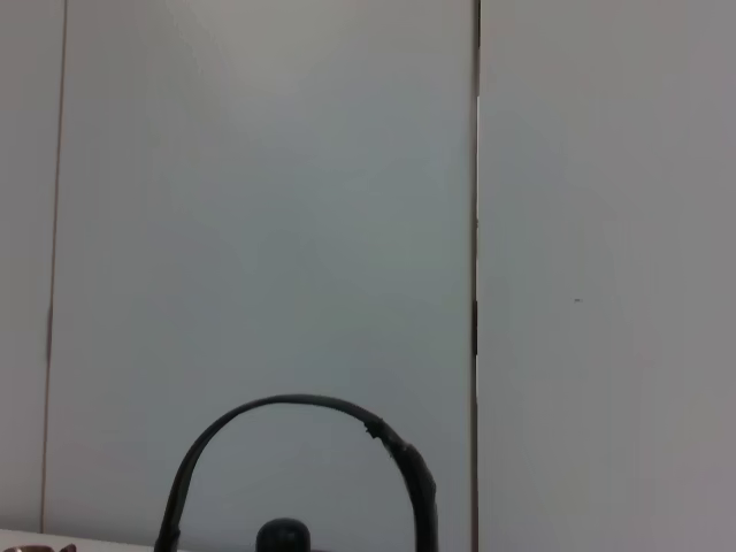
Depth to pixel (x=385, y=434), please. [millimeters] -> 546
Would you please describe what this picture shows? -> The picture shows plain, pale grey-white panels with vertical seams, and at the bottom a dark curved handle arching over a rounded black knob.
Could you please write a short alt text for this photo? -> A dark arched handle and a rounded black knob in front of plain pale panels.
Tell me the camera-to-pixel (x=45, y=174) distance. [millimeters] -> 650
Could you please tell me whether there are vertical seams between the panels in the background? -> Yes, vertical seams run between the panels.
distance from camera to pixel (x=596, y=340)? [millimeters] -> 505
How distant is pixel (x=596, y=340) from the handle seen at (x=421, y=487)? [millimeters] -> 171
